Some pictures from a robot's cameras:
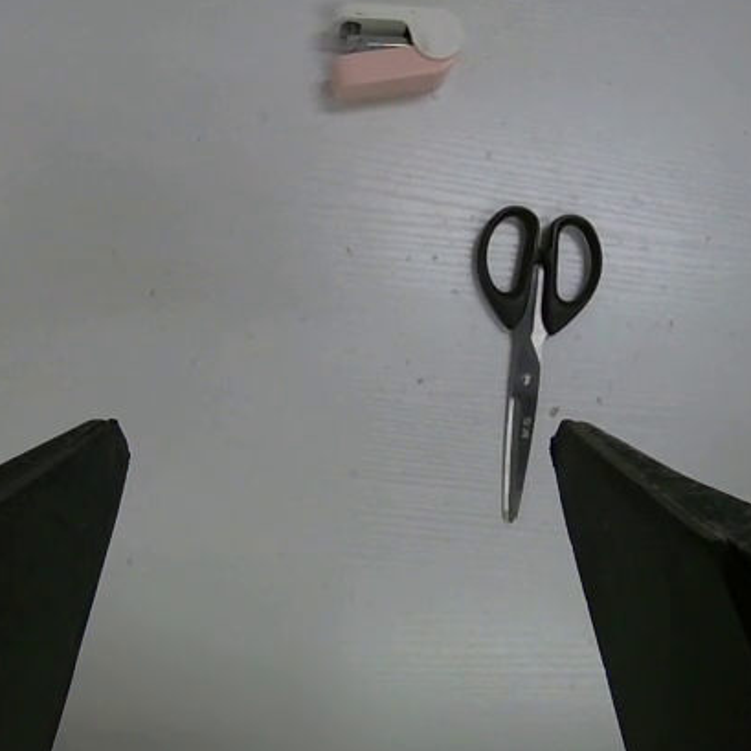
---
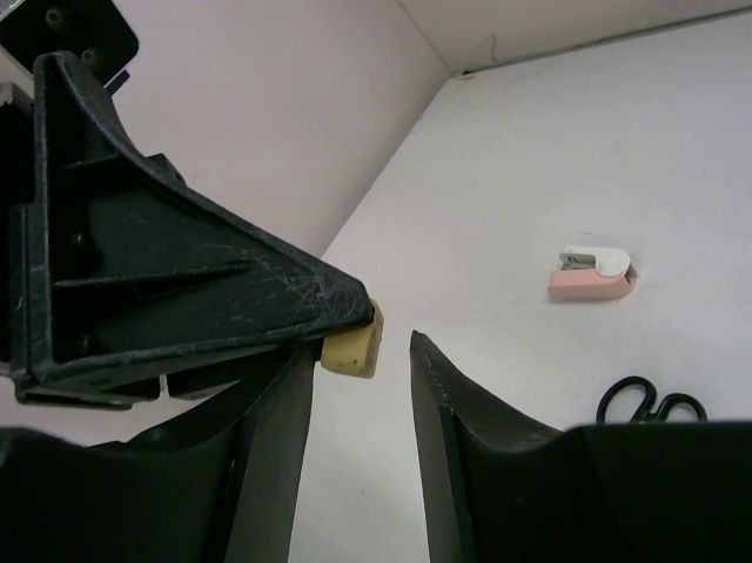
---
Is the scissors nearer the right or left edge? right
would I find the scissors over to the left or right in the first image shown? right
